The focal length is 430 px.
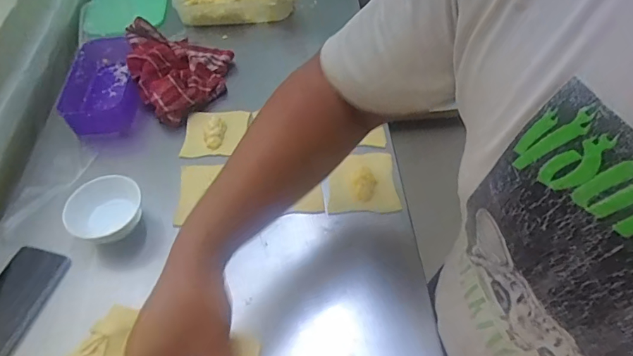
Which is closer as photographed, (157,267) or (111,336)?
(111,336)

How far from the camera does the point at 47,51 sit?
2.735 ft

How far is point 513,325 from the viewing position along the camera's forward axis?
0.330m

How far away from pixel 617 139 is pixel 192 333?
304mm

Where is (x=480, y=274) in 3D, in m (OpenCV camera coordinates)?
(0.139, 0.082, 0.365)

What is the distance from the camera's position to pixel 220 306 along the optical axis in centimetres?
34.8

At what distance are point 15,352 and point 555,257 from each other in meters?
0.597

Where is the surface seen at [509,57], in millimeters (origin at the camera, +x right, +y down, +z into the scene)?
(117, -73, 260)

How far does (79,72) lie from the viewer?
0.774 metres

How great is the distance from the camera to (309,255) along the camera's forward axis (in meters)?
0.587

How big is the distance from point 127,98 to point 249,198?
466mm

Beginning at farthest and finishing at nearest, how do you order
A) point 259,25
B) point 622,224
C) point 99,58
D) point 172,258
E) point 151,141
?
point 259,25
point 99,58
point 151,141
point 172,258
point 622,224

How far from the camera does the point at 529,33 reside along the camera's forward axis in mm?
248

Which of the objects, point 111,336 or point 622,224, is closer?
point 622,224

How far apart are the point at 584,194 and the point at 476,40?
0.116 m

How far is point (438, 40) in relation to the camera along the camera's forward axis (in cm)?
31.8

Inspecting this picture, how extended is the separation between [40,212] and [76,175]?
0.255ft

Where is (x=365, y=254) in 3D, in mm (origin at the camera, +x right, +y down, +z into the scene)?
(69, 108, 608)

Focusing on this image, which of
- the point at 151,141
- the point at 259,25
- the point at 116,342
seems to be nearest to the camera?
the point at 116,342

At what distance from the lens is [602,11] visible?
0.215 m

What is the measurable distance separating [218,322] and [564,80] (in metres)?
0.290

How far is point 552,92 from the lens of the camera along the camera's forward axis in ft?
0.782

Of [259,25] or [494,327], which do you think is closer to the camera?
[494,327]
